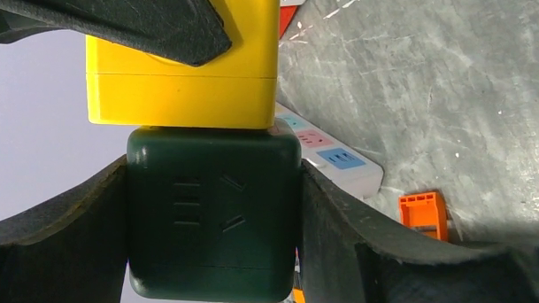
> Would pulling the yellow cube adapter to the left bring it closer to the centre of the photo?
no
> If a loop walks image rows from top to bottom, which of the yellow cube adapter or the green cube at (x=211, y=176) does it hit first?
the yellow cube adapter
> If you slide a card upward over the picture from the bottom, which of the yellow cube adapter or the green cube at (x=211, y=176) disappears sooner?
the green cube
